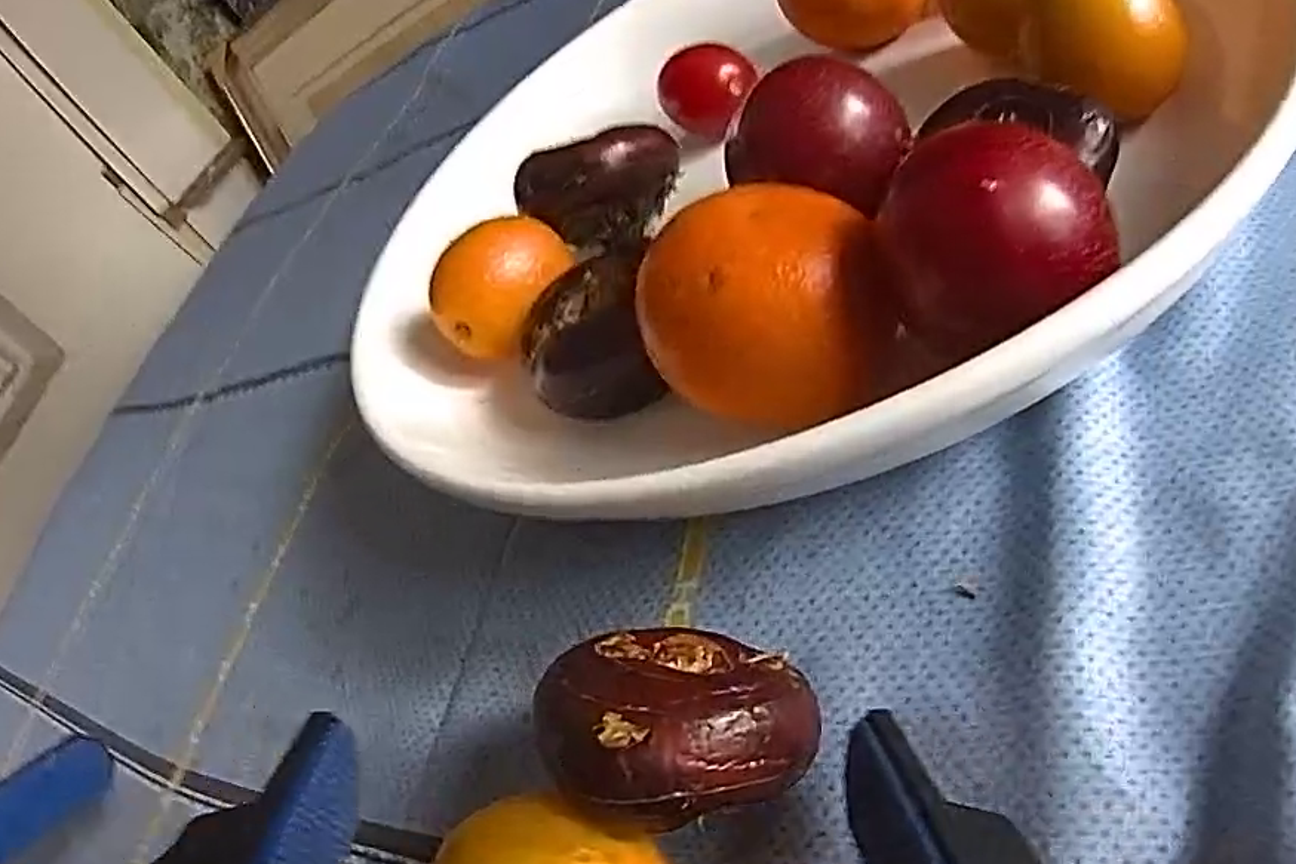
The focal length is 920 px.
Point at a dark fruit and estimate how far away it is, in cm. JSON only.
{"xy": [653, 725], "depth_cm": 11.5}
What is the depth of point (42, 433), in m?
1.154
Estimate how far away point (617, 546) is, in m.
0.187
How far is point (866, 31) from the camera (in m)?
0.226
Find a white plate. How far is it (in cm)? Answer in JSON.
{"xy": [470, 430], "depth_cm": 20.0}
